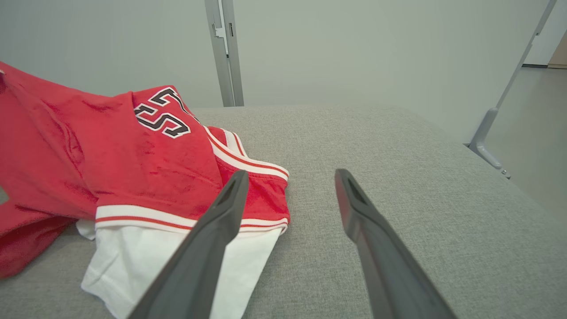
Seen from the camera, the spot at pixel (315, 229) lies at a depth of 21.0 cm.
From the lens, the spot at pixel (64, 64) is about 60.6 cm away.
The distance between the lens and the spot at pixel (176, 60) is 62.9 cm.
From the camera's viewpoint, the closer of the spot at pixel (481, 192) and the spot at pixel (67, 15) is the spot at pixel (481, 192).
The spot at pixel (383, 40) sits 65.2 cm from the camera.
Looking through the camera, the spot at pixel (495, 228) is about 21.6 cm away.
distance from the spot at pixel (176, 60) to the spot at pixel (315, 229) is roughly 64.7 cm
